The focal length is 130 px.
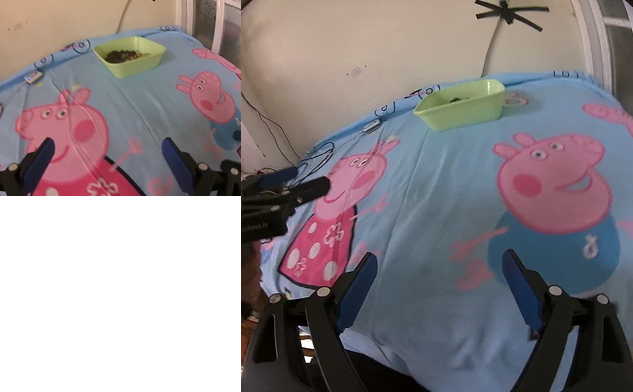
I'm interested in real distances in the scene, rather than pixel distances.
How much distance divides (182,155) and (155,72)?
28.6 cm

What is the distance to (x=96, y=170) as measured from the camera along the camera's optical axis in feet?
0.575

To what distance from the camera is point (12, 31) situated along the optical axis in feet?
1.022

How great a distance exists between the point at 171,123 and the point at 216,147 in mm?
104

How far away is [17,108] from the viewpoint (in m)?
0.293

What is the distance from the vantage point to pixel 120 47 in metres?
0.424

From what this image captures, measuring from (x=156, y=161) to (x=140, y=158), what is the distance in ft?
0.082

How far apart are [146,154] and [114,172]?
0.056 m

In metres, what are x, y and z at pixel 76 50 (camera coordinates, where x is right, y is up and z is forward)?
(-0.162, 0.180, 0.454)

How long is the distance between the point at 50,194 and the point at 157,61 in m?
0.377

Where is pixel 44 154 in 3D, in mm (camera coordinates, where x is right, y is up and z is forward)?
(-57, -43, 82)

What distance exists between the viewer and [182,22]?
0.587 metres

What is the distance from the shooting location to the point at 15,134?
0.227m

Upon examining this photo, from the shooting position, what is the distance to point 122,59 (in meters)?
0.375

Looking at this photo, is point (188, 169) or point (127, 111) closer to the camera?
point (188, 169)

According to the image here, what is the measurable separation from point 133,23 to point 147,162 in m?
0.558

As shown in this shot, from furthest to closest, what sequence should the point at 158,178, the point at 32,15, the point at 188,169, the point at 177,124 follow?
1. the point at 32,15
2. the point at 177,124
3. the point at 158,178
4. the point at 188,169

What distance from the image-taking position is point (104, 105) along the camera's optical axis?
0.271 meters

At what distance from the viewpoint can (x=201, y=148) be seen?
7.23 inches

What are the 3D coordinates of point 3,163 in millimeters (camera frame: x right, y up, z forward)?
(-250, -139, 171)

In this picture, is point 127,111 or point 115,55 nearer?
point 127,111

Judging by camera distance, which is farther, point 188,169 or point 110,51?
point 110,51

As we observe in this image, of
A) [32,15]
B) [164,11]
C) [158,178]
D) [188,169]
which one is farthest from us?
[164,11]
